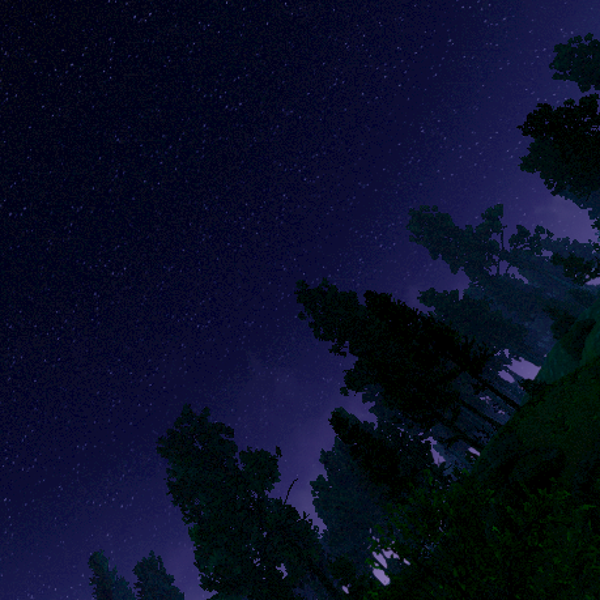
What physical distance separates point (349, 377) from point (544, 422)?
40.3 meters

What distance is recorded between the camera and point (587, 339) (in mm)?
68231

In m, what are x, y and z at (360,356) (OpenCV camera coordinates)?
(8.99, 9.09, 66.36)

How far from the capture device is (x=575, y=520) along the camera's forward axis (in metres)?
23.6

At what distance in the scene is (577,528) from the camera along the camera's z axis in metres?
23.4

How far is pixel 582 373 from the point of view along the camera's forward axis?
28424 millimetres

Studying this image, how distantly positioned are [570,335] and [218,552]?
2711 inches

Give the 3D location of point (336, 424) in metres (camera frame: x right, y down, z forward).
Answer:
(4.00, 14.77, 48.98)

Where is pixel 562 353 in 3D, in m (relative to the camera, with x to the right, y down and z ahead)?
(45.78, 9.89, 78.37)

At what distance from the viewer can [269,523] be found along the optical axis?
6825cm

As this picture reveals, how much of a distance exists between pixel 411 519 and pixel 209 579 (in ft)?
260

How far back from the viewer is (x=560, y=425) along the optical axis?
26.6 meters

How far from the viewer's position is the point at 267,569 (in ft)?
231

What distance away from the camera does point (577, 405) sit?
26.5m

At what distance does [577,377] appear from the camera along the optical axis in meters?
28.4
